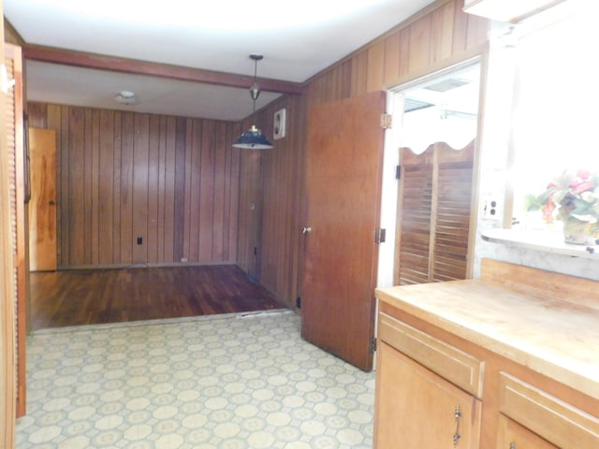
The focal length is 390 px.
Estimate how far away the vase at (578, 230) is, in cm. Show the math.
Edges: (563, 230), (589, 230)
Physical size ≈ 9.6 cm
Size in pixels = 589 − 563 = 26 px
Depth = focal length × physical size ÷ size in pixels = 390 × 9.6 ÷ 26 = 144.0 cm
